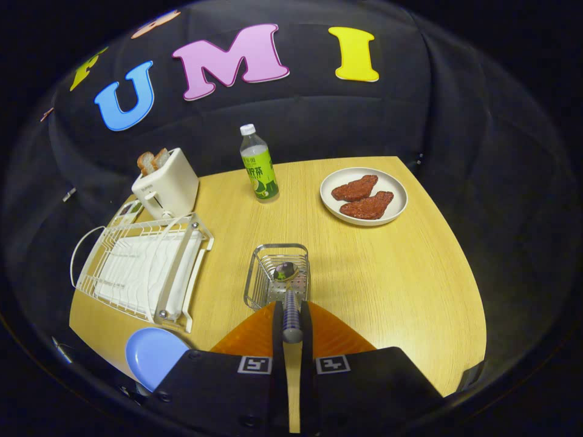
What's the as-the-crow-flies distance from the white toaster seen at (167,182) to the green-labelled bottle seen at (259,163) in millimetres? Approximately 240mm.
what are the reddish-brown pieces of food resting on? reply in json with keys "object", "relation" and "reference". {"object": "reddish-brown pieces of food", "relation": "on", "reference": "white plate"}
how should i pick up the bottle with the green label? grip it gently around the middle and keep it upright so it doesn't squash or tip over.
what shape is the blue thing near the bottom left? round, like a disc
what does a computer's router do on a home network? it passes data between the devices at home and the internet.
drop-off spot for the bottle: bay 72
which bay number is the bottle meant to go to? the bottle is meant to go to bay 72.
